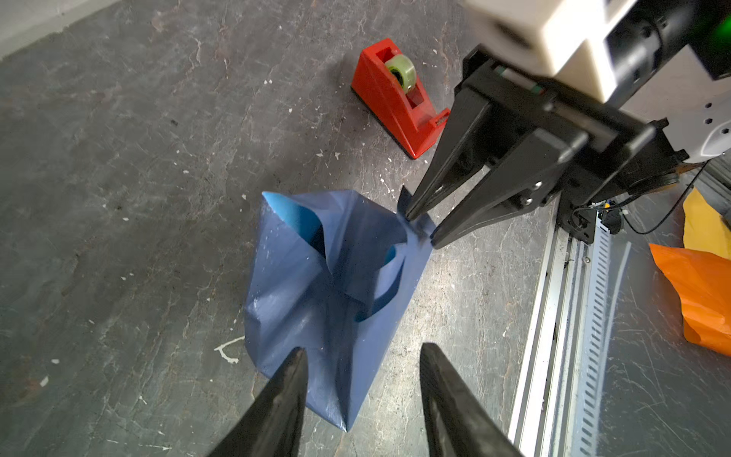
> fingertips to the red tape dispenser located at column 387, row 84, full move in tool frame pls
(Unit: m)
0.031 to the right / 0.082 up / 0.331 forward
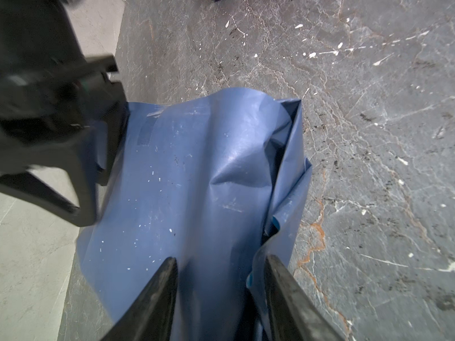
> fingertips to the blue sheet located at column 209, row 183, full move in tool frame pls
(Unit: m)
0.006 to the left / 0.041 up / 0.011 forward
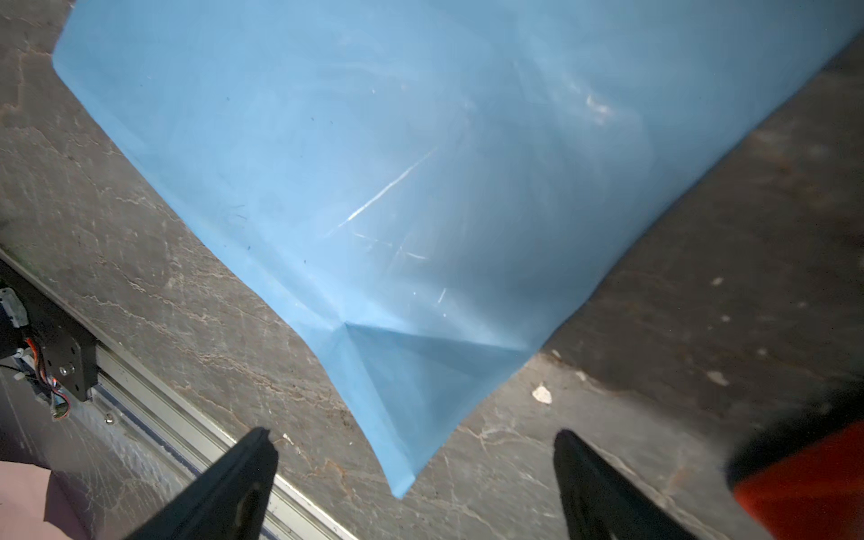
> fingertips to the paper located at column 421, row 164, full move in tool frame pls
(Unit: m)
0.000 to the right / 0.070 up / 0.059 forward
